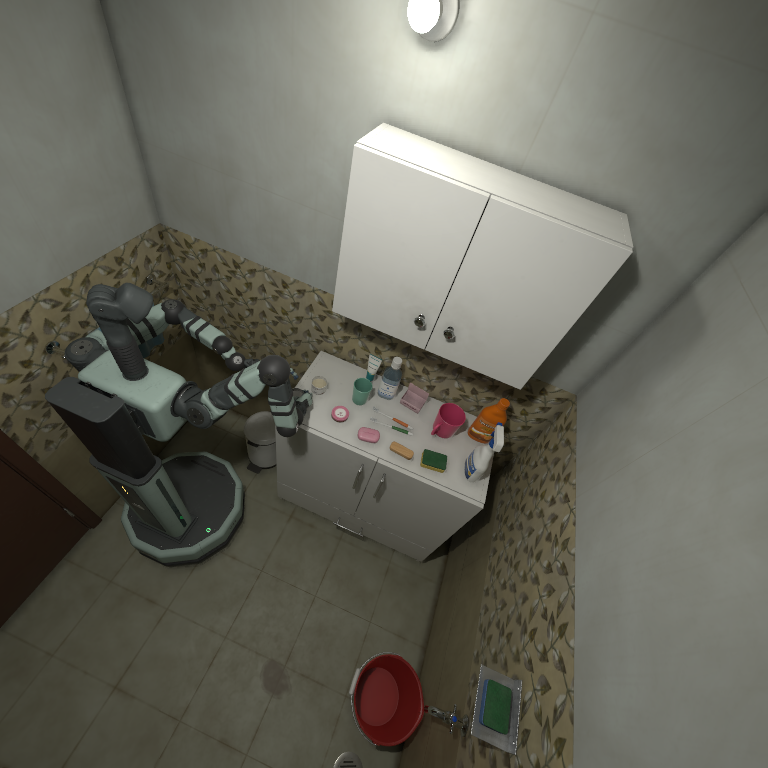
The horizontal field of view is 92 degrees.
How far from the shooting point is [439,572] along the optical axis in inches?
81.00

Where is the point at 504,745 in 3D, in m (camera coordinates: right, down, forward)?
(0.300, 0.900, 0.927)

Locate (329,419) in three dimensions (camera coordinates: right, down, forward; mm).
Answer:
(-215, 140, 1472)

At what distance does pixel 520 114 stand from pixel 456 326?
521 millimetres

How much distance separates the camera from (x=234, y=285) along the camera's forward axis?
5.205ft

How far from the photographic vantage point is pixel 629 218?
93.1 centimetres

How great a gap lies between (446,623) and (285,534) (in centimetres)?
91.9

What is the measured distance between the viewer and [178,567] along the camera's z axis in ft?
5.97

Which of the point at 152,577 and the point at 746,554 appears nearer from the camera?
the point at 746,554

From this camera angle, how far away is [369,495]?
163.5cm

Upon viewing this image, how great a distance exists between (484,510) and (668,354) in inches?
45.10

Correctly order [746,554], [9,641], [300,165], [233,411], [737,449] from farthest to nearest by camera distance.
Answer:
1. [233,411]
2. [9,641]
3. [300,165]
4. [737,449]
5. [746,554]

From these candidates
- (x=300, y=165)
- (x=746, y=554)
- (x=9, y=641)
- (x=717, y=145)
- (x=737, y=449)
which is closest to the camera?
(x=746, y=554)

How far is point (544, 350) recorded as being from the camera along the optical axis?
3.433 feet

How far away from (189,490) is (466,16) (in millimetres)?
1996

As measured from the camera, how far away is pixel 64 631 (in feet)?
5.23

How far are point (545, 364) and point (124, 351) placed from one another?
1319mm

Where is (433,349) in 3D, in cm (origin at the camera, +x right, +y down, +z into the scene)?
(15.7, -11.0, 118.5)

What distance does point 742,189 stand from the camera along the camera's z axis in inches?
32.34

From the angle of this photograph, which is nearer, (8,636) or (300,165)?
(300,165)

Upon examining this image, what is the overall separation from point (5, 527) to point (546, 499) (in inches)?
77.39

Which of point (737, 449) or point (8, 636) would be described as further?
point (8, 636)

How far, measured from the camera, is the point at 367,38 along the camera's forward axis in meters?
0.86
